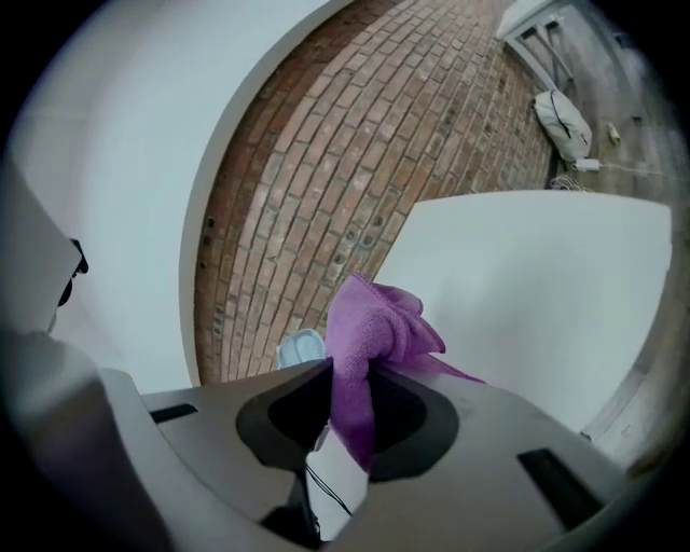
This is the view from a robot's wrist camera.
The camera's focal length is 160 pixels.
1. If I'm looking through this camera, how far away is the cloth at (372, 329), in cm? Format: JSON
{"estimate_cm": 9.8}
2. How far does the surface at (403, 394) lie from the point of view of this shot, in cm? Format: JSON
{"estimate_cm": 6.5}
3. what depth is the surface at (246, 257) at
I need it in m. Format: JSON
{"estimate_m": 0.565}
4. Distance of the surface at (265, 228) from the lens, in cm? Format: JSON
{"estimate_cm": 53.4}
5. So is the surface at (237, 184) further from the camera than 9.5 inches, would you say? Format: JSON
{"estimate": true}
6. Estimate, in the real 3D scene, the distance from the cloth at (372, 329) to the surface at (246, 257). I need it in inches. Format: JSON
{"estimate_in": 24.9}
